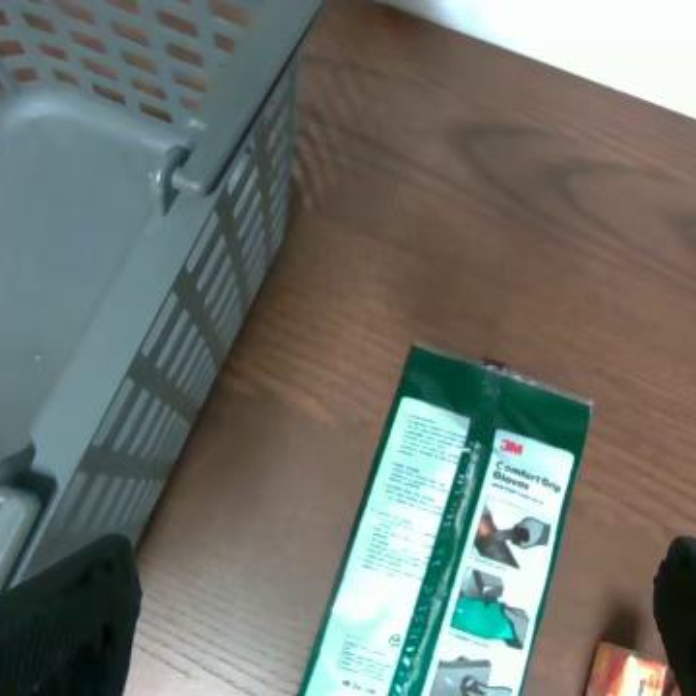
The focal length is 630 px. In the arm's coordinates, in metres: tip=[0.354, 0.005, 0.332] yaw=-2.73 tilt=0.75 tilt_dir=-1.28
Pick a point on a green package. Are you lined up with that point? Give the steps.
Green package: at (437, 600)
Spot straight below the gripper: (333, 541)
Gap right in the picture ≈ 0.069 m
Gap up in the picture ≈ -0.035 m
Picture right, in the arm's axes = (cos(yaw), sin(yaw)) = (cos(-2.73), sin(-2.73)) = (-0.916, -0.400)
Picture up, in the arm's axes = (-sin(yaw), cos(yaw)) = (0.400, -0.916)
Move = gap right × picture right + gap up × picture up = 0.069 × (-0.916, -0.400) + (-0.035) × (0.400, -0.916) = (-0.077, 0.004) m
New position = tip + move = (0.354, 0.005) + (-0.077, 0.004) = (0.277, 0.009) m
Length of the move = √((-0.077)² + 0.004²) = 0.077 m
Lined up (within 0.02 m)? 0.077 ≥ 0.02, so no
